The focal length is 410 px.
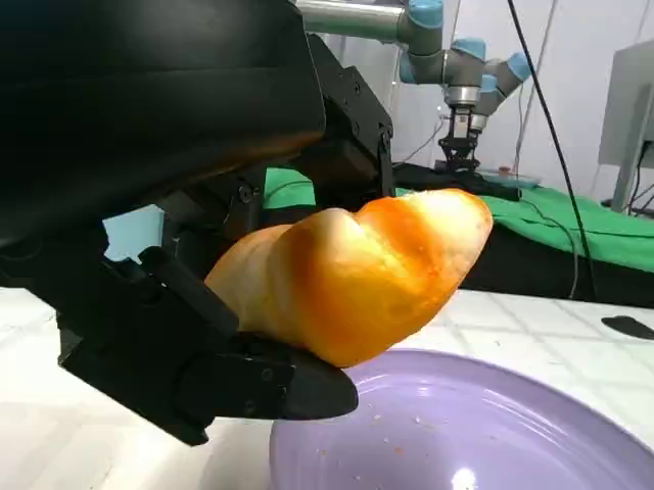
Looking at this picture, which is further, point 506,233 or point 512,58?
point 512,58

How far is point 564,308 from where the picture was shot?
1.643 feet

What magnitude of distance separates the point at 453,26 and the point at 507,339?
55.99 inches

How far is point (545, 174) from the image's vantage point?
5.142ft

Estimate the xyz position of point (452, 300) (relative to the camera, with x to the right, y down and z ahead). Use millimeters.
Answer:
(144, 65, 483)

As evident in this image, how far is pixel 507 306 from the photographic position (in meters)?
0.48

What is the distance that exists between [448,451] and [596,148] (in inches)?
66.39

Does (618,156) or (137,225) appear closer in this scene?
(137,225)

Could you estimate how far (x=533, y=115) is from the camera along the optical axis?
1525 millimetres

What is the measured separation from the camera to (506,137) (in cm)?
155.2

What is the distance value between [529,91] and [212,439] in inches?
65.64

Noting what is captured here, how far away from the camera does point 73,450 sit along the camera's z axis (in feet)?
0.65

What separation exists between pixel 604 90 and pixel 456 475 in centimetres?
173.1

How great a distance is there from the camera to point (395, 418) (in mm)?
245

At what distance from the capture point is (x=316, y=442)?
0.696ft

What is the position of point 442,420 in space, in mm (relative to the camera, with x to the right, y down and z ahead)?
(69, 108, 248)

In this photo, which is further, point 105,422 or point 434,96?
point 434,96
